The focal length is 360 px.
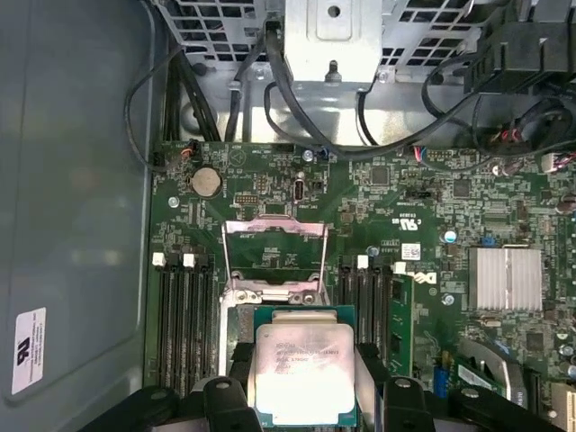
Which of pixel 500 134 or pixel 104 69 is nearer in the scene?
pixel 104 69

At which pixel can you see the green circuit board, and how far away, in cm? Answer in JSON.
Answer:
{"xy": [433, 216], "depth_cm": 25.1}

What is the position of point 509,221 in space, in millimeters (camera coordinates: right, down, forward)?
(158, 1, 250)

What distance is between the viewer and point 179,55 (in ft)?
0.839

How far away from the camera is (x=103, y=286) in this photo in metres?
0.196

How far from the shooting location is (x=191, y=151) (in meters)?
0.237

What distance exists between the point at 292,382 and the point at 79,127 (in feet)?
0.498

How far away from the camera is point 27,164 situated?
133 millimetres

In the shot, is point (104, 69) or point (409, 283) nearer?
point (104, 69)

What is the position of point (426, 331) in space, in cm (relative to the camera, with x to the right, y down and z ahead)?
(9.7, 7.7, 24.7)

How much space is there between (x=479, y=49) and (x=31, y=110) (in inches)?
8.96

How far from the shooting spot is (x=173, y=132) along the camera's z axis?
0.269 meters

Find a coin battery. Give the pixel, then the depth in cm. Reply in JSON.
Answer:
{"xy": [206, 181], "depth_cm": 24.8}

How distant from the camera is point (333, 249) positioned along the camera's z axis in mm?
250

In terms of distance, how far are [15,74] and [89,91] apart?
52mm

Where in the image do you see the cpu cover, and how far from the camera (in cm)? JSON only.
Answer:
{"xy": [274, 241], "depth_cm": 25.1}

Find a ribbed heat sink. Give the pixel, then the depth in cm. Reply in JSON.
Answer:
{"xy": [509, 279], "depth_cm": 23.6}

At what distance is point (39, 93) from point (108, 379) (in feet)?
0.514

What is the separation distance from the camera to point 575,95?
0.183 meters

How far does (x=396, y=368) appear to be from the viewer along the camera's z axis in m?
0.227
